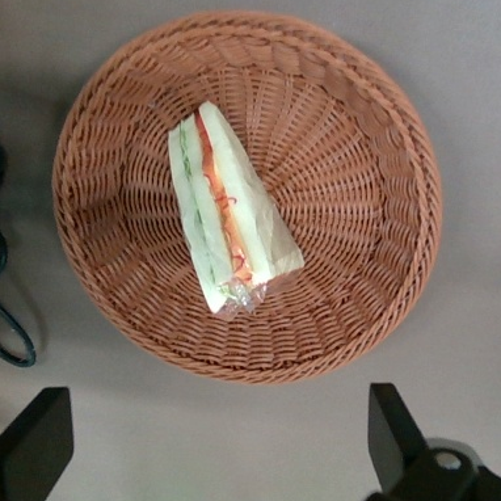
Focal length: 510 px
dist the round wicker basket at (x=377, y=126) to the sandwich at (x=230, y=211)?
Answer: 12.5 centimetres
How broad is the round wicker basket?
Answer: 28.7 centimetres
